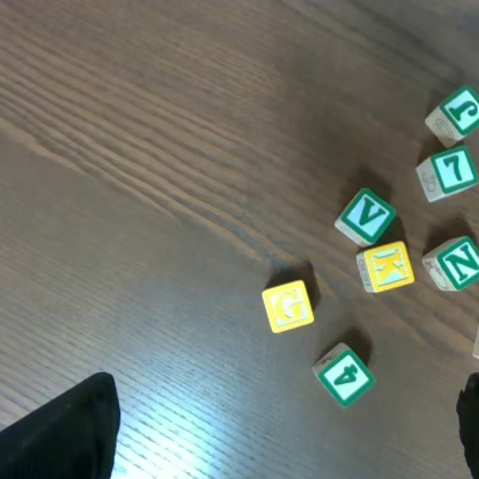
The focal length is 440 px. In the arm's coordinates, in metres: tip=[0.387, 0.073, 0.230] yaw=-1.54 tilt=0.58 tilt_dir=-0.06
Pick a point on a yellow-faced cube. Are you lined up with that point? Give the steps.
Yellow-faced cube: at (287, 306)
Going straight down, the gripper lands at: (264, 326)
Error right in the picture ~ 0.015 m
Error up in the picture ~ 0.016 m
Picture right, in the arm's axes = (cos(yaw), sin(yaw)) = (cos(-1.54), sin(-1.54)) = (0.031, -1.000)
Picture up, in the arm's axes = (-sin(yaw), cos(yaw)) = (1.000, 0.031)
Move = error right * picture right + error up * picture up = 0.015 * (0.031, -1.000) + 0.016 * (1.000, 0.031) = (0.016, -0.015) m
New position = tip + move = (0.387, 0.073) + (0.016, -0.015) = (0.403, 0.058) m
Length of the move = sqrt(0.016**2 + (-0.015)**2) = 0.022 m
Lined up (within 0.02 m)? 0.022 >= 0.02, so no
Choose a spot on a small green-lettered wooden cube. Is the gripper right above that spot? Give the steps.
Small green-lettered wooden cube: at (341, 371)
Going straight down, the gripper lands at: (264, 326)
Error right in the picture ~ 0.052 m
Error up in the picture ~ -0.029 m
Picture right, in the arm's axes = (cos(yaw), sin(yaw)) = (cos(-1.54), sin(-1.54)) = (0.031, -1.000)
Picture up, in the arm's axes = (-sin(yaw), cos(yaw)) = (1.000, 0.031)
Move = error right * picture right + error up * picture up = 0.052 * (0.031, -1.000) + (-0.029) * (1.000, 0.031) = (-0.027, -0.053) m
New position = tip + move = (0.387, 0.073) + (-0.027, -0.053) = (0.360, 0.020) m
Length of the move = sqrt((-0.027)**2 + (-0.053)**2) = 0.059 m
Lined up (within 0.02 m)? 0.059 >= 0.02, so no
